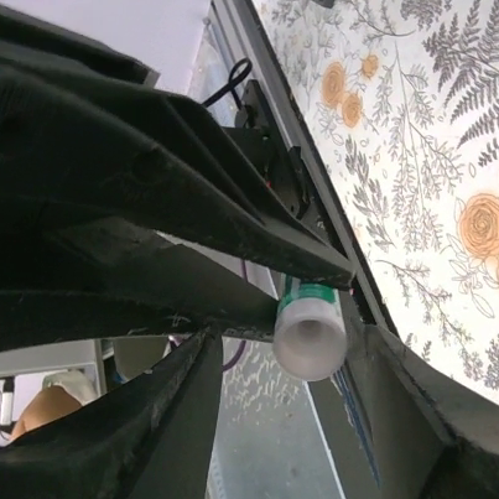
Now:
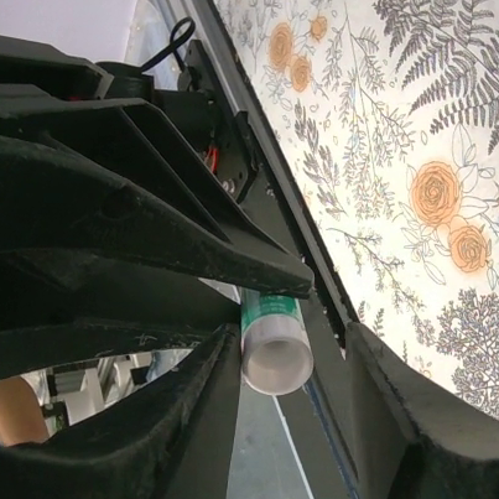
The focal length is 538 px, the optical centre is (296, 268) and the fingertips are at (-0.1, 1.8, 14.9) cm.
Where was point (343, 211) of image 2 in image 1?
[392, 243]
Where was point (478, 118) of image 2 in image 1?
out of view
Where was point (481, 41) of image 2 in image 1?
out of view
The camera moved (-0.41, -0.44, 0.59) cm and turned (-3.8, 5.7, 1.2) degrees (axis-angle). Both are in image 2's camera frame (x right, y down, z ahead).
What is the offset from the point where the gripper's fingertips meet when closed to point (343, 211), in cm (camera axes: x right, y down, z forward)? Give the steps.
Match in image 1: (392, 243)
Lens distortion: small
Without the rotation = (392, 243) rotated by (3.8, -5.7, -1.2) degrees = (337, 206)
Disparity in x = 337 - 343 = -6 px, too small to triangulate
Depth ~ 40.5 cm
Right of the camera = (x - centre x) * depth / focal length = (343 - 296) * 40.5 / 538 = 3.5 cm
Down from the camera = (y - centre y) * depth / focal length = (211 - 268) * 40.5 / 538 = -4.3 cm
Offset = (right, down, depth) - fingertips = (3.5, -4.3, 40.5) - (-0.1, 1.8, 14.9) = (3.6, -6.1, 25.6) cm
Is that point where the fingertips would close? no
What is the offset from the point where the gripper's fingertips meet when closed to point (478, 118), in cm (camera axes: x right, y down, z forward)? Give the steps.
Match in image 1: out of view, so can't triangulate
Depth ~ 29.6 cm
Right of the camera = (x - centre x) * depth / focal length = (478 - 296) * 29.6 / 538 = 10.0 cm
Down from the camera = (y - centre y) * depth / focal length = (118 - 268) * 29.6 / 538 = -8.3 cm
Offset = (right, down, depth) - fingertips = (10.0, -8.3, 29.6) - (-0.1, 1.8, 14.9) = (10.1, -10.1, 14.7) cm
Is that point where the fingertips would close? no
